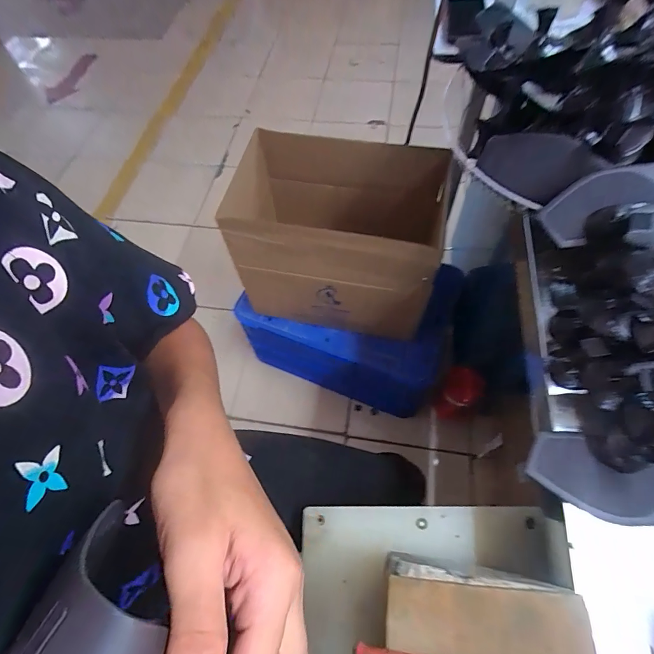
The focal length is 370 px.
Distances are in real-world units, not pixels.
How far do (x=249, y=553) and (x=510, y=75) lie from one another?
2.055ft

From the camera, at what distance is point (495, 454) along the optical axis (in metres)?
1.06

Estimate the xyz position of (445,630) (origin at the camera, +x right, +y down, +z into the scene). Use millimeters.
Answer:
(89, 228, 277)

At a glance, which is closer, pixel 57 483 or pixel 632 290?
pixel 57 483

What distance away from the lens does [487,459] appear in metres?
1.06

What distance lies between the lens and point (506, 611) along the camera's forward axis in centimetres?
27.9

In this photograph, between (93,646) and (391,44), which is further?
(391,44)

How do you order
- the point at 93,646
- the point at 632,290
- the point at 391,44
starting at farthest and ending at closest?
the point at 391,44 → the point at 632,290 → the point at 93,646

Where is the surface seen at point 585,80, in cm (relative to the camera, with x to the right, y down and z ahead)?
(28.4, -27.1, 40.3)

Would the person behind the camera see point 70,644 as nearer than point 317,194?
Yes

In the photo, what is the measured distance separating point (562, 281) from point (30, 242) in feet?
1.66

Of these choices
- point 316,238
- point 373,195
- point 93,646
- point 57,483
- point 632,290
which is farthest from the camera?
point 373,195

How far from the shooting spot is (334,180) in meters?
0.91

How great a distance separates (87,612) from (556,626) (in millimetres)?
312

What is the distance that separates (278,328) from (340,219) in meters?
0.35

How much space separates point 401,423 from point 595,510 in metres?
0.83

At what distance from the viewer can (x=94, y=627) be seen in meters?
0.12

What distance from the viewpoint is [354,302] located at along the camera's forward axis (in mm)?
853

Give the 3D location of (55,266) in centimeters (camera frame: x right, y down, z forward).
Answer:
(-16.6, -3.7, 22.5)

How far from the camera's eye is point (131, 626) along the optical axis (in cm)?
12.7

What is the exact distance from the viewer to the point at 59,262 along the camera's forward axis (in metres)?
0.23

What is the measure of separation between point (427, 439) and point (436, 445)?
3.3 cm

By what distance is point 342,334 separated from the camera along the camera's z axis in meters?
0.97
